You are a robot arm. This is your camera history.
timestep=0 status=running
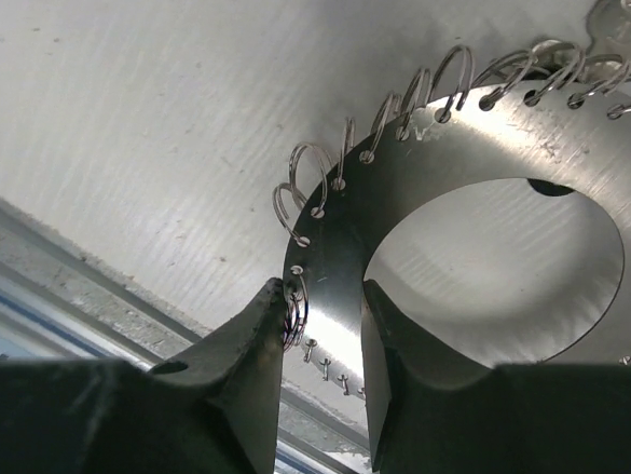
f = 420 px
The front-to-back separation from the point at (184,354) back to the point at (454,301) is 10.0cm.
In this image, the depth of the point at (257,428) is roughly 7.5cm.
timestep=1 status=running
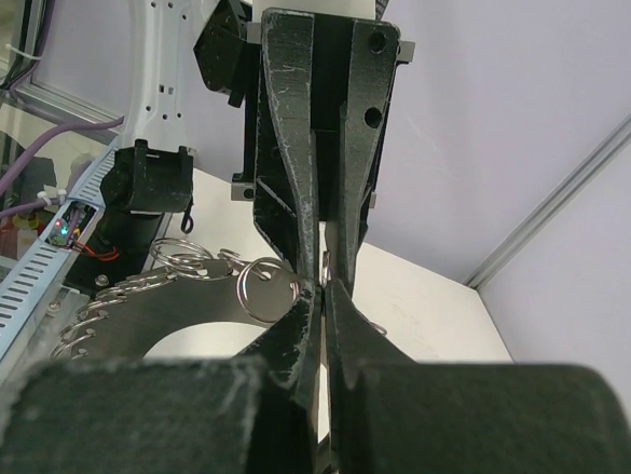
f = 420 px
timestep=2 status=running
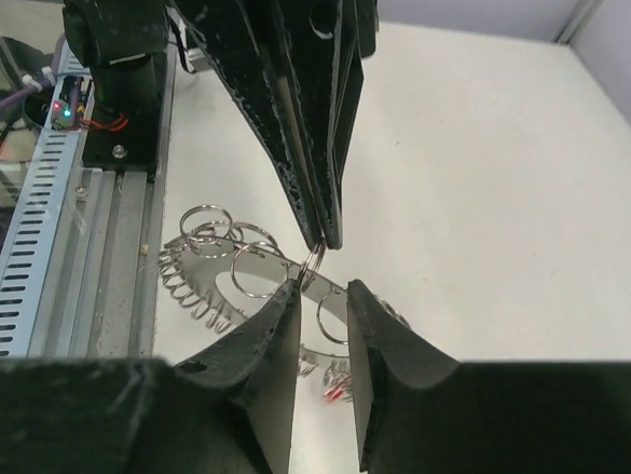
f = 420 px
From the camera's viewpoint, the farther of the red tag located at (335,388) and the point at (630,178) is the point at (630,178).
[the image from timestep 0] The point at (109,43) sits 14.4cm from the camera.
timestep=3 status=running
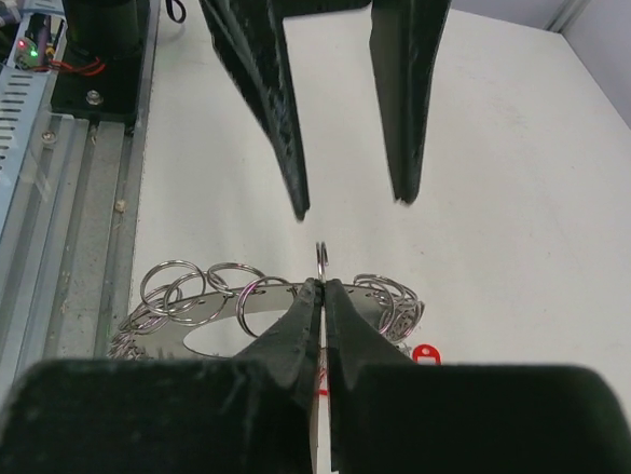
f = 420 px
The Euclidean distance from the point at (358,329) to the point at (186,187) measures 30.8cm.
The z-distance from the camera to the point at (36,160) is 35.2cm.
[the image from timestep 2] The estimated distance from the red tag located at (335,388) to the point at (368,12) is 28.0cm.
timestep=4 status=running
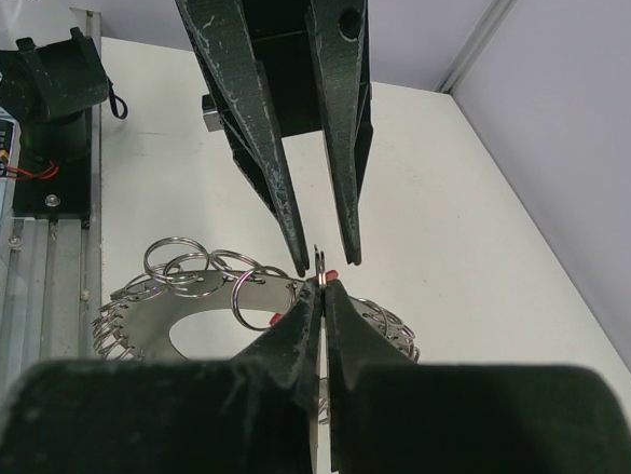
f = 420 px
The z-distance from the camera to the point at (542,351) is 57.2cm.
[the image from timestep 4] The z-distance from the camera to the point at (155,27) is 71.8cm.
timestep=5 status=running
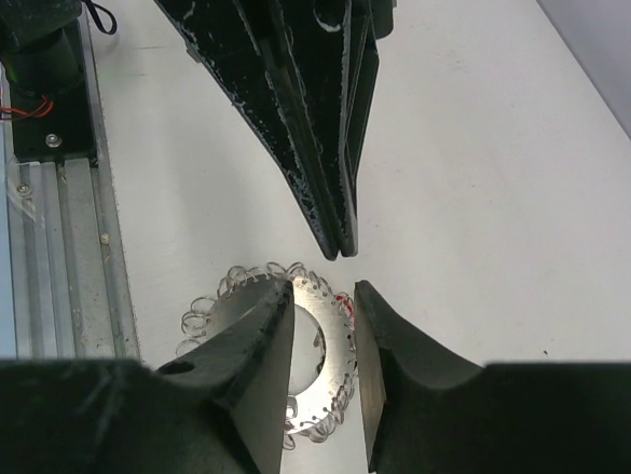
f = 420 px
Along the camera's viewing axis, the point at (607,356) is 44.3cm out.
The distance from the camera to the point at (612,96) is 62.7cm.
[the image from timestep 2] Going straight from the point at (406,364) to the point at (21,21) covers 73.9cm.
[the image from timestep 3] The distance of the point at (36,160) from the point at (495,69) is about 60.7cm.
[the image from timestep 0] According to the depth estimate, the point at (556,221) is 15.9cm from the camera.
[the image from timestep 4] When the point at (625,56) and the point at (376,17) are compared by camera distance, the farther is the point at (376,17).
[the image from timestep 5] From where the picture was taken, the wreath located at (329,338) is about 39.4cm away.
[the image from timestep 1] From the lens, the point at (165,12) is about 44.3cm away.
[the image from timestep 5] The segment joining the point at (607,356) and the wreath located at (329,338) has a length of 31.1cm.
